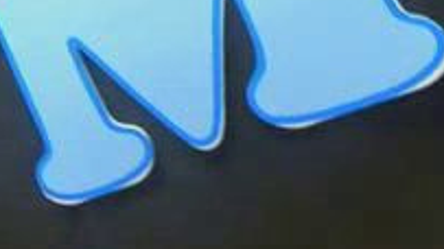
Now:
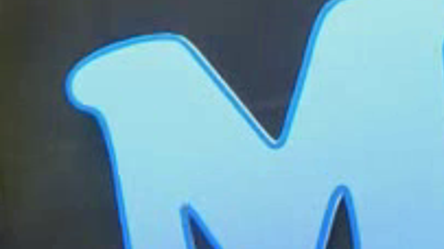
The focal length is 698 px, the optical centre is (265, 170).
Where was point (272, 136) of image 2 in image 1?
out of view
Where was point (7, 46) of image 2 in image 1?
out of view
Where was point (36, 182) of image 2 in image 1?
out of view
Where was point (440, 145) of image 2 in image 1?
out of view
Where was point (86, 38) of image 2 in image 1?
out of view
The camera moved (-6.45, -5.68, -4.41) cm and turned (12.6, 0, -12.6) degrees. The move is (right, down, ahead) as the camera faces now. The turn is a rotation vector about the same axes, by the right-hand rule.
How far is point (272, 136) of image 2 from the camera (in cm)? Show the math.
Same point in image 1: out of view, so can't triangulate
Estimated depth ≈ 54.5 cm
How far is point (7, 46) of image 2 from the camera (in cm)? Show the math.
Same point in image 1: out of view, so can't triangulate
Estimated depth ≈ 59.3 cm
